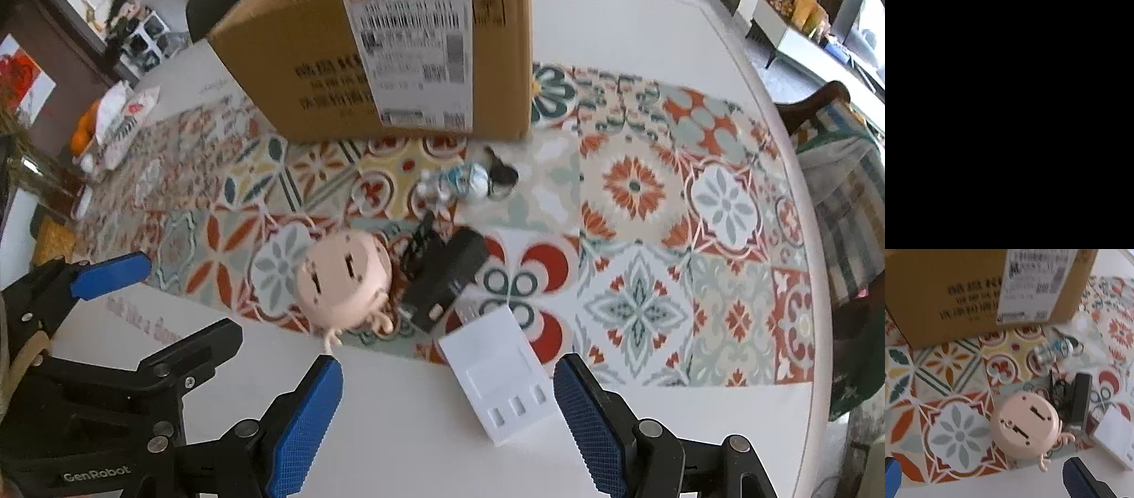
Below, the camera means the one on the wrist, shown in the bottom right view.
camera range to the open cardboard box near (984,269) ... 16.8 cm
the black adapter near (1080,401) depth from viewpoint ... 20.9 cm
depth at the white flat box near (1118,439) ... 20.2 cm
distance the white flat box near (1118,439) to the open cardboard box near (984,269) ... 22.4 cm
